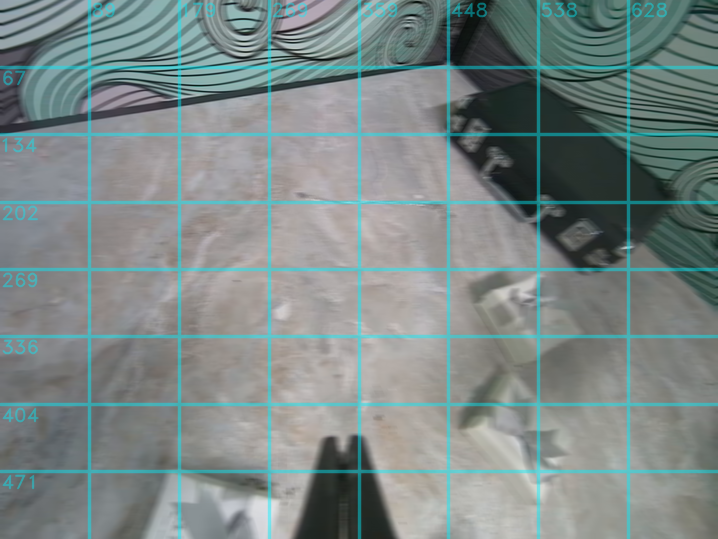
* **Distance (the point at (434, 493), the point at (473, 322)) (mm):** 164
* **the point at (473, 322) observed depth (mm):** 346
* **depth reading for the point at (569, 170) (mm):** 429
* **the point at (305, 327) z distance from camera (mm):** 289
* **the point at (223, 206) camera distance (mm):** 329
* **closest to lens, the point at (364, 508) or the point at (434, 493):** point at (364, 508)
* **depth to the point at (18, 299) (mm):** 232
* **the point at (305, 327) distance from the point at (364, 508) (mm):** 230
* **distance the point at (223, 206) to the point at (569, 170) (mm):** 449
